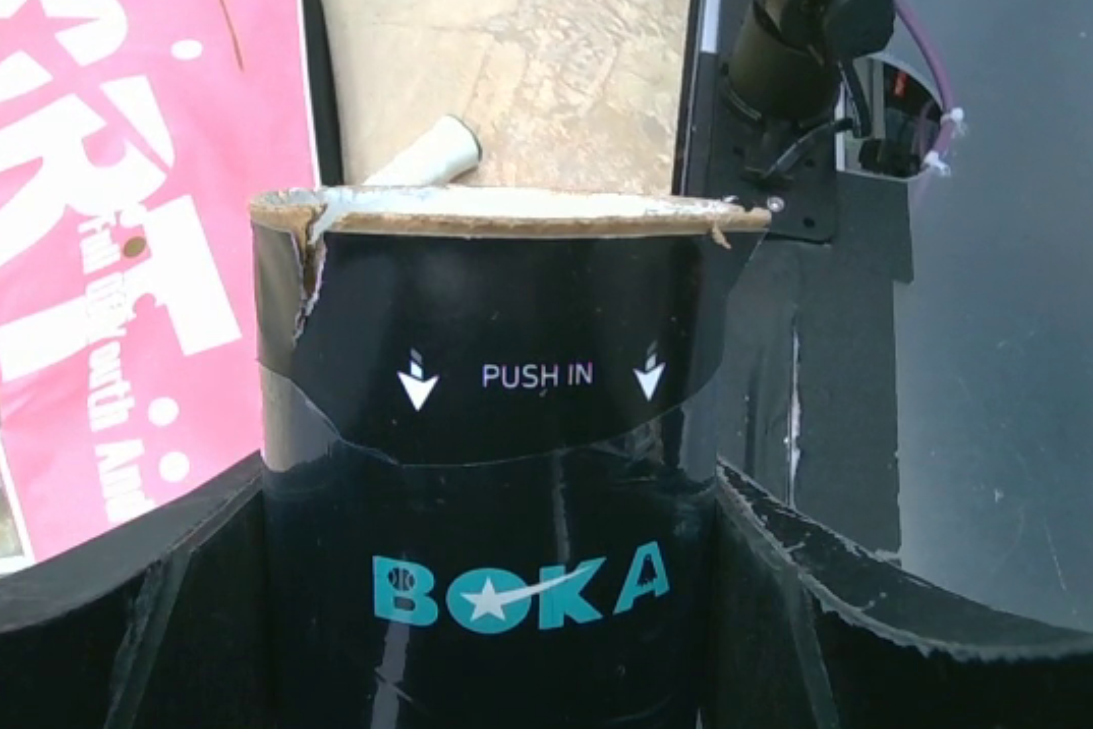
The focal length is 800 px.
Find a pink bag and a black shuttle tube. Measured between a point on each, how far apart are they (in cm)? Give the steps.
Pink bag: at (117, 43), depth ≈ 42.2 cm
Black shuttle tube: at (489, 359), depth ≈ 8.3 cm
Difference in the image plane ≈ 27.1 cm
Depth difference = 42.2 − 8.3 = 33.9 cm
Straight-line distance = √(difference in the image plane² + depth difference²) = √(27.1² + 33.9²) = 43.4 cm
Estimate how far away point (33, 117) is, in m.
0.398
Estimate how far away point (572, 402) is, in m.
0.086
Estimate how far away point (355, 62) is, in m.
0.467
